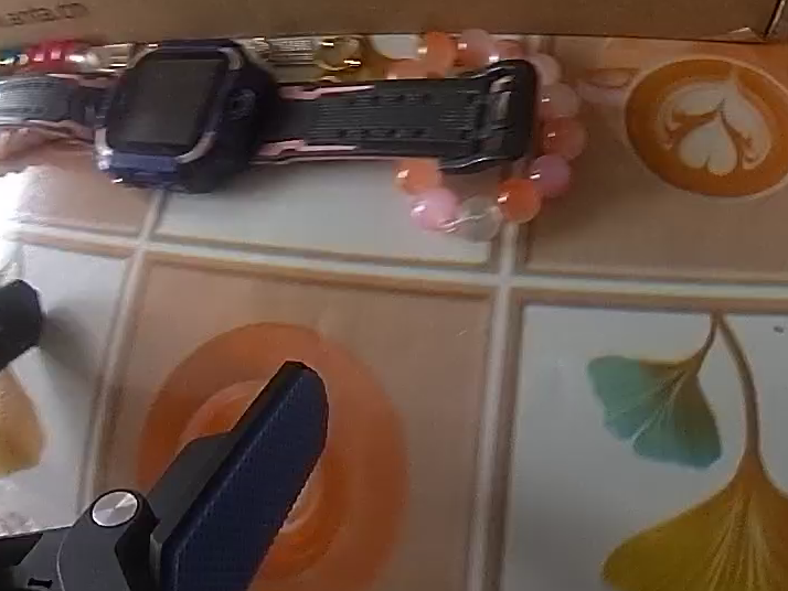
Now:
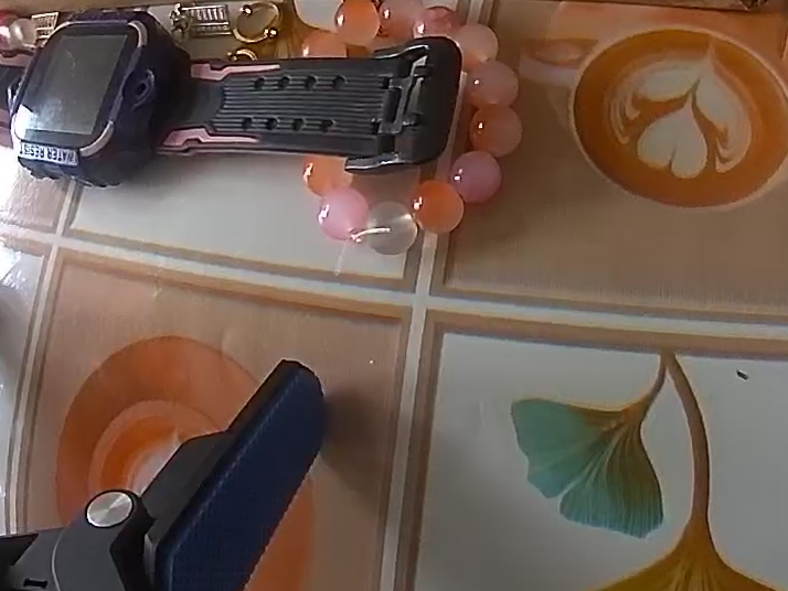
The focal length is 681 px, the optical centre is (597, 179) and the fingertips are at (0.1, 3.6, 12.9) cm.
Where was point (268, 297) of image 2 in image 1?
[363, 284]
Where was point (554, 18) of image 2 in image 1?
[603, 50]
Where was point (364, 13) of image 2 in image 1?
[442, 46]
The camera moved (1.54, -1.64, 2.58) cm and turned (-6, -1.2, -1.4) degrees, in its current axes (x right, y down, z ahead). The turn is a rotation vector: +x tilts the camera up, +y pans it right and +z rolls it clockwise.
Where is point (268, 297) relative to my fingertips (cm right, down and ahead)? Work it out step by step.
In image 1: (363, 284)
Lens distortion: too large to triangulate
Depth by eye ≈ 12.2 cm
Right of the camera ≈ -6.5 cm
Down from the camera ≈ 2.3 cm
Offset = (right, down, depth) − fingertips = (-6.5, 2.3, 12.2) − (0.1, 3.6, 12.9) = (-6.6, -1.3, -0.7) cm
Between the fingers? no
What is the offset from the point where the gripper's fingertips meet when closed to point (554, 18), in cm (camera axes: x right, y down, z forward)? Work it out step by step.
In image 1: (603, 50)
Lens distortion: small
Corrected for the turn = (603, 50) rotated by (6, 1.2, 1.4) degrees = (622, -25)
Disparity in x = 622 − 554 = 68 px
Pixels from centre = 622 − 597 = 25 px
Depth = (focal length × move right − pixels from centre × move ahead) ÷ disparity = (681 × 1.54 − 25 × 2.58) ÷ 68 = (1048.74 − 64.5) ÷ 68 = 984.24 ÷ 68 = 14.5 cm
Right of the camera = (x − centre x) × depth ÷ focal length = (554 − 597) × 14.5 ÷ 681 = -0.9 cm
Down from the camera = (y − centre y) × depth ÷ focal length = (18 − 179) × 14.5 ÷ 681 = -3.4 cm
Offset = (right, down, depth) − fingertips = (-0.9, -3.4, 14.5) − (0.1, 3.6, 12.9) = (-1.0, -7.0, 1.6) cm
Between the fingers? no
